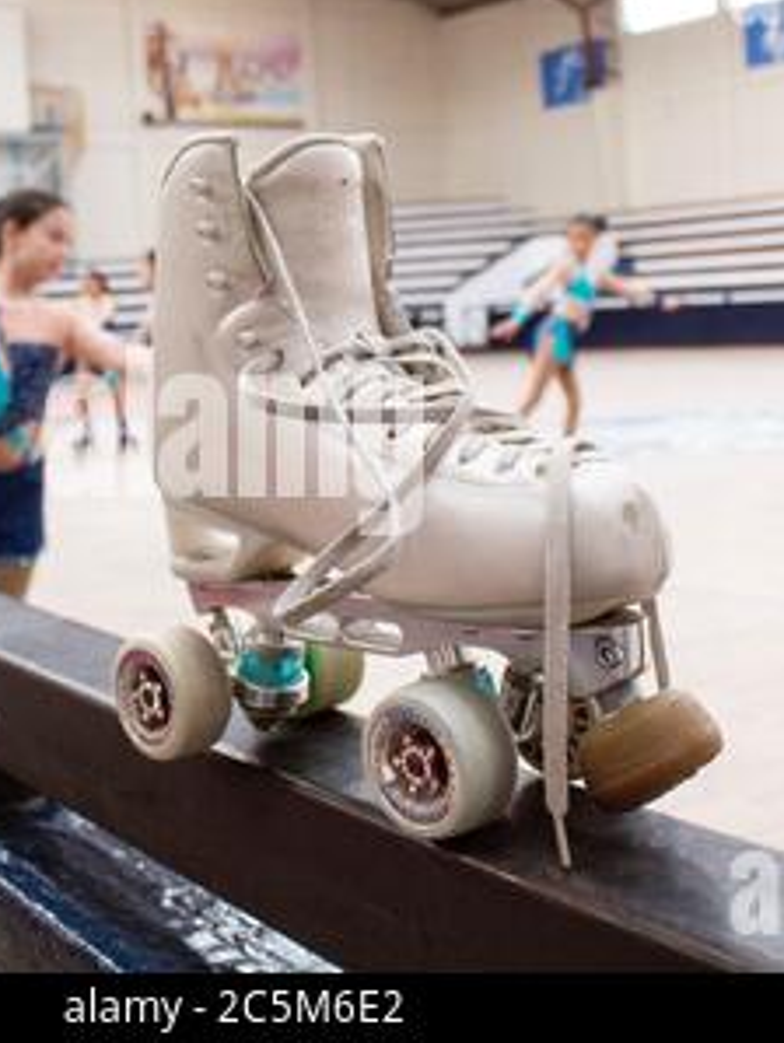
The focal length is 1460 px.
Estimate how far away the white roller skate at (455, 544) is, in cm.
66.9
